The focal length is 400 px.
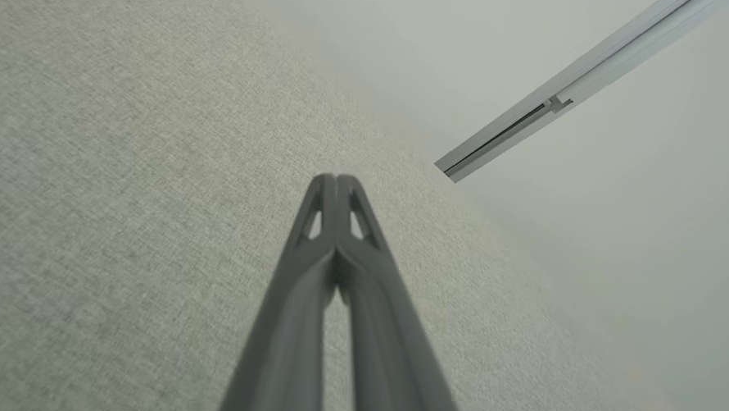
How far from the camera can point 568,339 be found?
1.392ft

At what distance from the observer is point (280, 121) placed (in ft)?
0.897

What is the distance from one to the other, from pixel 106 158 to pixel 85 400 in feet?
0.312

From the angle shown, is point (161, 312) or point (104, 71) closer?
point (161, 312)

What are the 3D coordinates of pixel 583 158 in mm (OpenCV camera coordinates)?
(398, -85, 740)

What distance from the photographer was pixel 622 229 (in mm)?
807

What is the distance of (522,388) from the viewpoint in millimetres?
308

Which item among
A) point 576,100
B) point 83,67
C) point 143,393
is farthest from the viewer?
point 576,100

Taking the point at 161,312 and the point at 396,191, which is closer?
the point at 161,312

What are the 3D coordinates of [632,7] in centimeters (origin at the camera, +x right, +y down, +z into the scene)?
(40.2, -29.4, 57.8)

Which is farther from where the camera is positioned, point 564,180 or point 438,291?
point 564,180

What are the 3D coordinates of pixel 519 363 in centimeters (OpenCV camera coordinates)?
(11.8, 11.9, 32.5)

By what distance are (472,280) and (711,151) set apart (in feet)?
2.047

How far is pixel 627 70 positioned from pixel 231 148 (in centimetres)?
65.3

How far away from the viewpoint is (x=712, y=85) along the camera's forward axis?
61.9cm

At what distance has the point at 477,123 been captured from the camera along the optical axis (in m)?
0.731

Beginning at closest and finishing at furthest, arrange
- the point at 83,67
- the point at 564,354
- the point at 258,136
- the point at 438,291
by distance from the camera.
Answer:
1. the point at 83,67
2. the point at 258,136
3. the point at 438,291
4. the point at 564,354

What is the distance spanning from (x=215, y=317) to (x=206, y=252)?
0.029 m

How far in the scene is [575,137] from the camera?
71.9 cm

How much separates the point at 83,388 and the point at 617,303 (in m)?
1.023

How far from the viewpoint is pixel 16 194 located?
138 millimetres

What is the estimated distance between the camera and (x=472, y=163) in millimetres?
788

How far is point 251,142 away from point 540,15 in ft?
1.844
